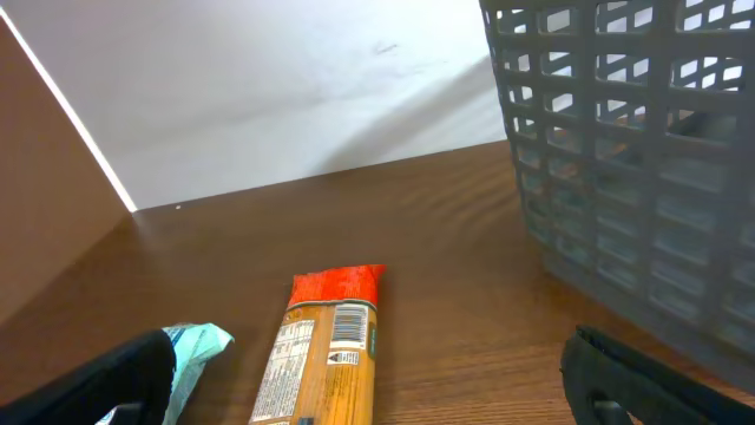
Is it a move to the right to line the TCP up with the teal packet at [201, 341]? no
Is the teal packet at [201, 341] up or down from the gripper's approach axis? down
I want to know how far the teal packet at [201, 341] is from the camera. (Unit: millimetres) 316
